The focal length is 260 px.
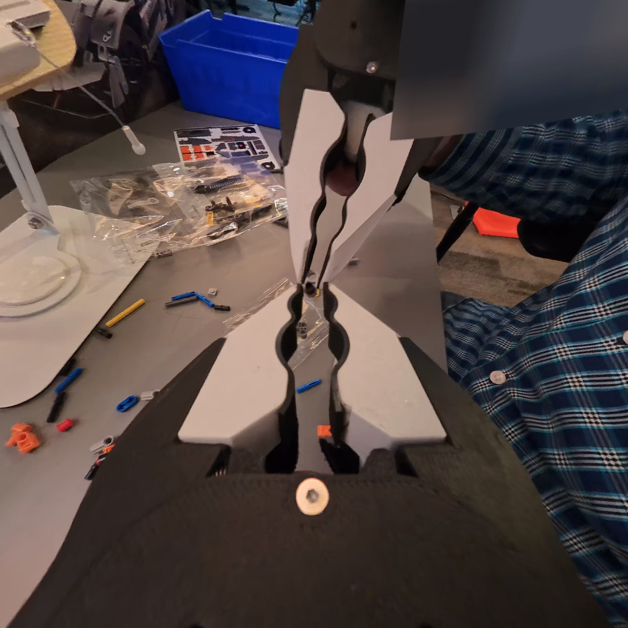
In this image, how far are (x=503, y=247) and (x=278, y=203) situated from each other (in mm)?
1664

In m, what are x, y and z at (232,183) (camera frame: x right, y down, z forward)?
(-0.121, -0.194, 0.391)

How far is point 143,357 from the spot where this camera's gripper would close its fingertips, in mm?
196

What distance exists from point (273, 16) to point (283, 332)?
13.222 feet

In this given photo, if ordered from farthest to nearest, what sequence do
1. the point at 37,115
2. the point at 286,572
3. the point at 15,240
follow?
the point at 37,115, the point at 15,240, the point at 286,572

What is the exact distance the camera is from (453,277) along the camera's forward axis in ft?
4.480

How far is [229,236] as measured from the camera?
32.2 cm

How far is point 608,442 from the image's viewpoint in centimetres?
13.5

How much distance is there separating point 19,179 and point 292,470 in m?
0.373

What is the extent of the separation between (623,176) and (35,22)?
1.628 feet

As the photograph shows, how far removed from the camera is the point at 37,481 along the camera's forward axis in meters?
0.191

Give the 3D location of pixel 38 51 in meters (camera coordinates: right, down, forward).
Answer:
(-0.204, -0.195, 0.196)

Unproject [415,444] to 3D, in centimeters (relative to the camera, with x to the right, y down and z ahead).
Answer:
(2.4, 3.1, 6.2)

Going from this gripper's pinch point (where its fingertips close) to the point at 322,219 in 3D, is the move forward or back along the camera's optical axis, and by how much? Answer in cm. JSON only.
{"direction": "forward", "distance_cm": 23.2}

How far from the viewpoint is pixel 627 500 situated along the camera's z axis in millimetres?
124

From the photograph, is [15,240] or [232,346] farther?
[15,240]

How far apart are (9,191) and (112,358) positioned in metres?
0.307

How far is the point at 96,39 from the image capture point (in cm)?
37.4

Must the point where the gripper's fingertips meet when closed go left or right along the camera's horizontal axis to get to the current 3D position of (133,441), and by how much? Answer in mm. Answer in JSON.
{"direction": "left", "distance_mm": 43}

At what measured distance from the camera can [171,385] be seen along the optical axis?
77mm

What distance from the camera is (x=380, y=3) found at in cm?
13.1

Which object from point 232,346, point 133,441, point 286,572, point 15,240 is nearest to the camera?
point 286,572

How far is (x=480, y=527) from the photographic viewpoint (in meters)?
0.045

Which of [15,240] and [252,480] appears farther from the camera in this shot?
[15,240]

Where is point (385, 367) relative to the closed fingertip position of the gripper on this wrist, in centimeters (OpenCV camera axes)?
(2.2, 3.2, -6.9)

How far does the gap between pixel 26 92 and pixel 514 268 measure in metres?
1.845

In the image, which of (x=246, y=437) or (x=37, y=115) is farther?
(x=37, y=115)
